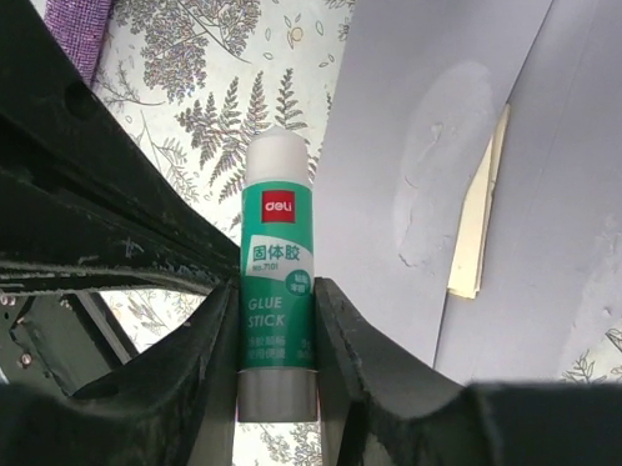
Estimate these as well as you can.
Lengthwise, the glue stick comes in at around 0.077 meters.
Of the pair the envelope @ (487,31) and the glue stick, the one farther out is the envelope.
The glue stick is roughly 0.018 meters across.
